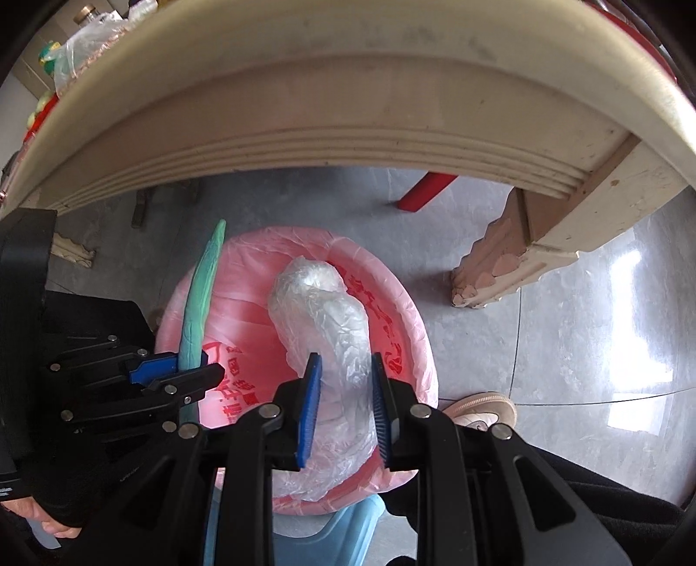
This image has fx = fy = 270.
* **how much farther the surface at (317, 194) is than the surface at (221, 419):** 28.8 cm.
* **measured depth of the surface at (408, 375):** 20.5 cm.
* **proximity winner the surface at (237, 198) vs the surface at (304, 272):** The surface at (304, 272).
* **real distance the surface at (221, 419) to the surface at (237, 198):** 50.6 cm.
* **lens-to-surface at (375, 362) distance:** 11.2 cm.
* **the surface at (526, 167) depth estimate:** 10.7 cm.
